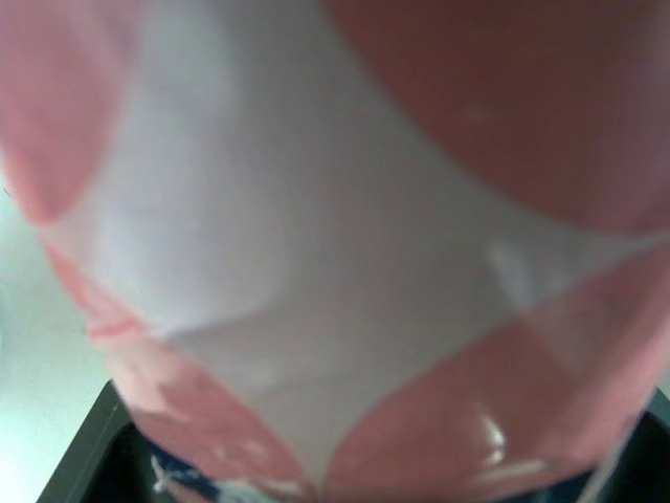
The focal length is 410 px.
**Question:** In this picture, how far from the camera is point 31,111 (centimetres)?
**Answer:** 10.3

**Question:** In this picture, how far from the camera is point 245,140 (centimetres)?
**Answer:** 9.1

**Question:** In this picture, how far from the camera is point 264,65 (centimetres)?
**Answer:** 9.3

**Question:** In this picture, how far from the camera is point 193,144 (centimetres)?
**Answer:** 9.3

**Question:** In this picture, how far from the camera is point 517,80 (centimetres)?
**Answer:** 9.5

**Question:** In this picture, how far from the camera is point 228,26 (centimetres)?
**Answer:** 9.2

